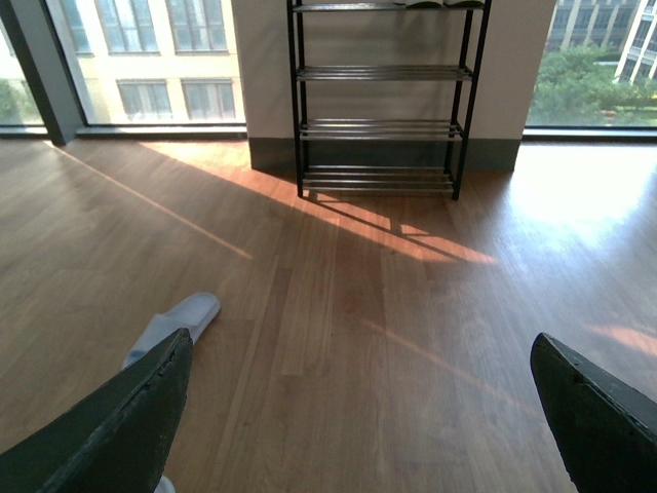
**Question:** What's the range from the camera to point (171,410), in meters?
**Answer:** 0.087m.

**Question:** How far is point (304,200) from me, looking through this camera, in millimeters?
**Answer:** It's roughly 1317mm from the lens.

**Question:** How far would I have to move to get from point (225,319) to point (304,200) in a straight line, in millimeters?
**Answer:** Estimated: 576mm.

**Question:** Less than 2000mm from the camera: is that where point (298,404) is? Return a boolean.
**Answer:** True

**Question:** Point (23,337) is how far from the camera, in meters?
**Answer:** It's about 0.807m away.

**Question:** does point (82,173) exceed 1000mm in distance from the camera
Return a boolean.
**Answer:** True

